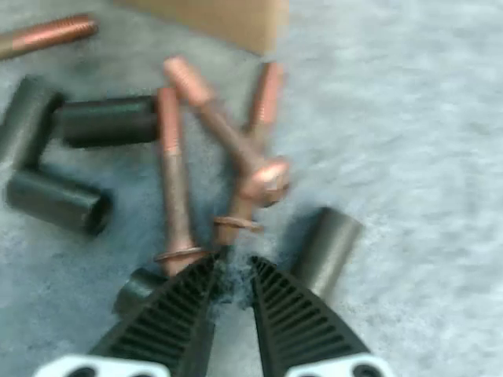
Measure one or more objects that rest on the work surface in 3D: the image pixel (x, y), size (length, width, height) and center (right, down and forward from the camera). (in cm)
1. black metal cylinder: [71, 205], [3.5, 1.6, 1.7], [-7.1, 0.5, 13.6] cm
2. black metal cylinder: [106, 122], [3.5, 1.7, 1.8], [-5.3, -2.4, 13.9] cm

